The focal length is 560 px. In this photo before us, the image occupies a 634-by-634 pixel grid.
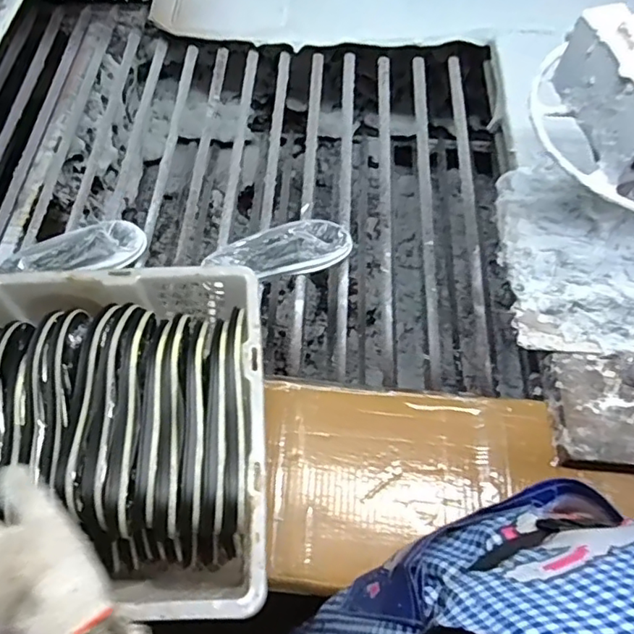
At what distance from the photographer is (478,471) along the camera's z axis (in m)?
0.693

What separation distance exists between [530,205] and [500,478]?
36.4 cm

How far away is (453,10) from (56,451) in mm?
991

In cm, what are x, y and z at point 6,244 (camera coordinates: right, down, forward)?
(-54.8, -12.7, 90.9)

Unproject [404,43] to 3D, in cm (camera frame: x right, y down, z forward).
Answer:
(15.1, -50.7, 107.5)

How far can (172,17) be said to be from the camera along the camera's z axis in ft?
3.619

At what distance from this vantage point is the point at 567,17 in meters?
1.073

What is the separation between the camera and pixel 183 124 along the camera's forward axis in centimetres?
145.6

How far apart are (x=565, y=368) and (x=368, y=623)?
0.420m

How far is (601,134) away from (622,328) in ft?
0.861

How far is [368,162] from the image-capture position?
1518mm

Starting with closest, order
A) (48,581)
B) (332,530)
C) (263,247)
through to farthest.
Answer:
1. (48,581)
2. (332,530)
3. (263,247)

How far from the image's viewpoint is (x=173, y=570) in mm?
611

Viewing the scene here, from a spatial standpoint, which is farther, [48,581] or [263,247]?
[263,247]

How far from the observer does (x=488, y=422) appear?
2.368 feet

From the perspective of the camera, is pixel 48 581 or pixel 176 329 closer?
pixel 48 581

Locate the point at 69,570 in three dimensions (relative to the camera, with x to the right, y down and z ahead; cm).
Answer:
(-17.6, 17.9, 37.0)

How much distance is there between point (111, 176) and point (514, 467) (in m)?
1.036

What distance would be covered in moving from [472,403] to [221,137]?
1005 millimetres

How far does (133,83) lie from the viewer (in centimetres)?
133.3

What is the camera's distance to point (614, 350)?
74.3cm

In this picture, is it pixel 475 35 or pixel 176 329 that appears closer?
pixel 176 329

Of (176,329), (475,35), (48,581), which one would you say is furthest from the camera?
(475,35)
